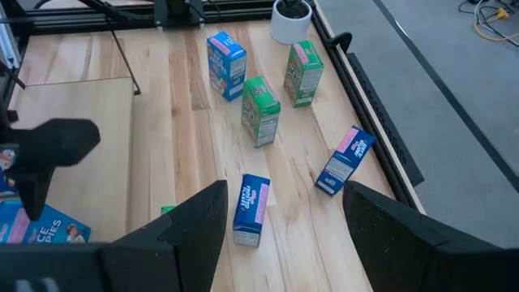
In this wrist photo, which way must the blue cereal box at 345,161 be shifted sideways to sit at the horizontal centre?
left
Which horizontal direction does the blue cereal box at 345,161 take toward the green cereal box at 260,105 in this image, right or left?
left
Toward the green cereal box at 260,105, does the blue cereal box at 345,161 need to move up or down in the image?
up
